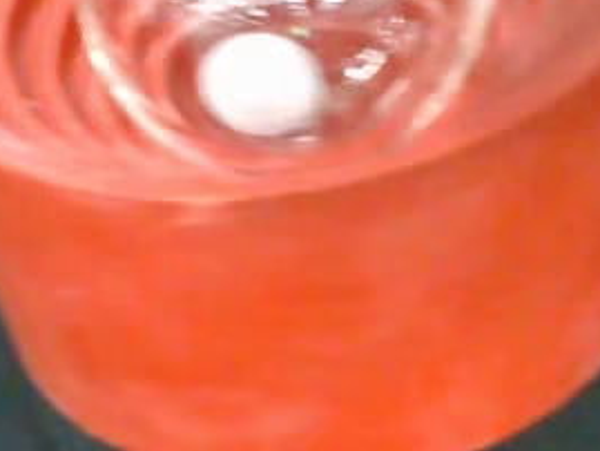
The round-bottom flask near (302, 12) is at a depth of 15.0 cm.
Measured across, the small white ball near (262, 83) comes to 1.4 cm.
